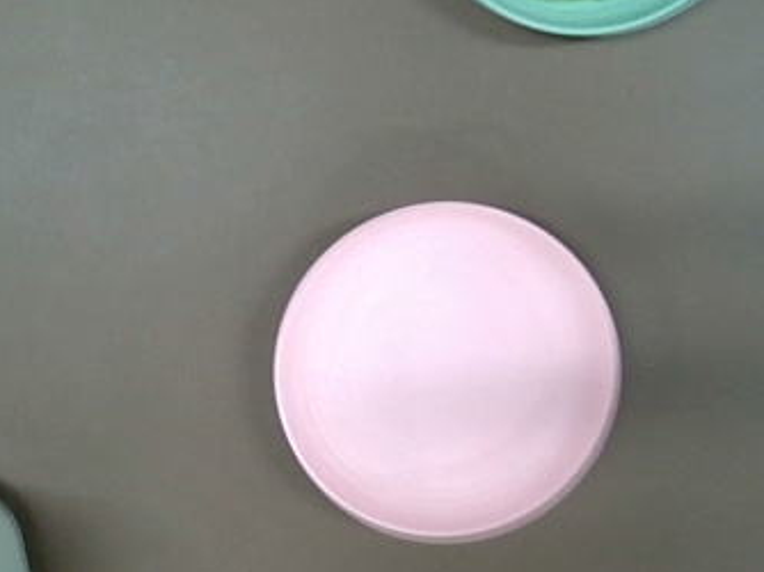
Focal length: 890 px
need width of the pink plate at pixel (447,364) I'd put it at 199 mm.
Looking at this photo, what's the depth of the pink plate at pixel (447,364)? The depth is 530 mm.
